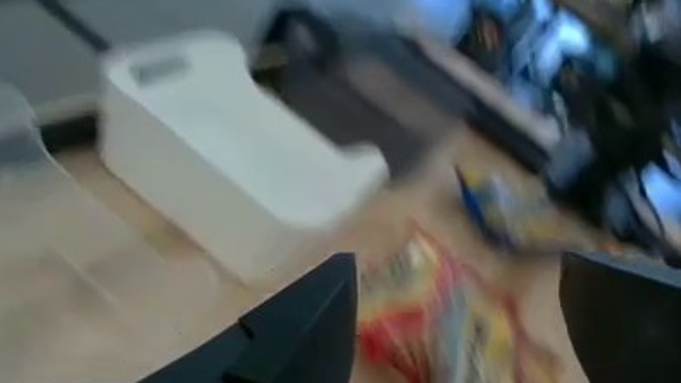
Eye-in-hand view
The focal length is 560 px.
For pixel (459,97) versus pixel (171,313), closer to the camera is pixel (171,313).
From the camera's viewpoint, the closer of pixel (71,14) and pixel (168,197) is pixel (168,197).
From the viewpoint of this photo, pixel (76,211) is 415 millimetres away.
